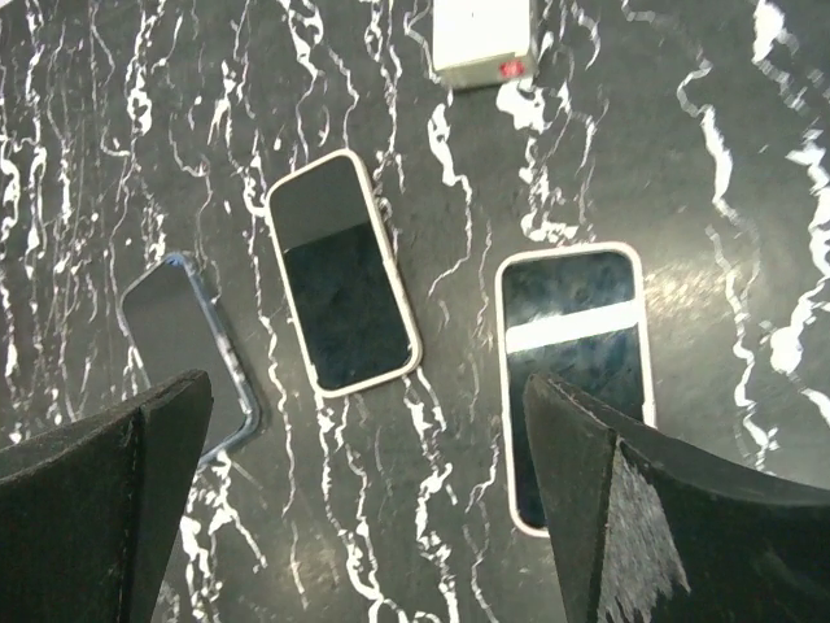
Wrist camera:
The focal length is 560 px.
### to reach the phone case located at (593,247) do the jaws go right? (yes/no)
yes

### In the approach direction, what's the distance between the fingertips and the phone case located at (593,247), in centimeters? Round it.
13 cm

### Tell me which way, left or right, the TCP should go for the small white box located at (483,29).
right

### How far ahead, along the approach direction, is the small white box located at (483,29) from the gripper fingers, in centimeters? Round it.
24 cm

